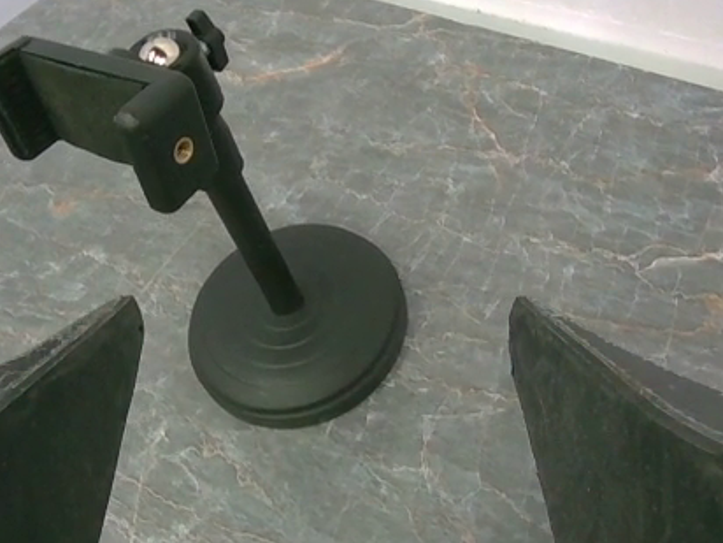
- Robot, how far are your fingertips from the stand @ (299, 317)?
- 187 millimetres
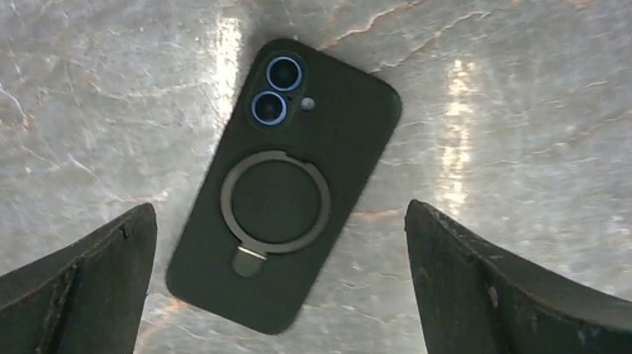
- Robot, how far are your fingertips from the phone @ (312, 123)?
- 96 millimetres
